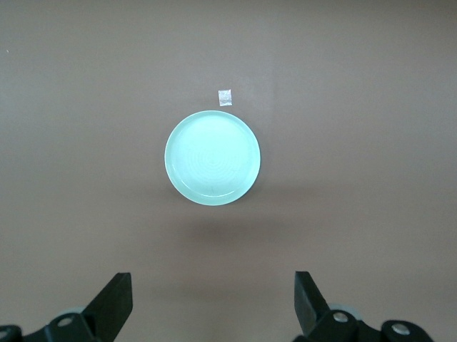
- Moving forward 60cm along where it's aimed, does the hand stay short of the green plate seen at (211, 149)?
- no
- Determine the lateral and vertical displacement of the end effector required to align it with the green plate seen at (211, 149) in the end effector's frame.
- Move 2.8cm left and 7.6cm up.
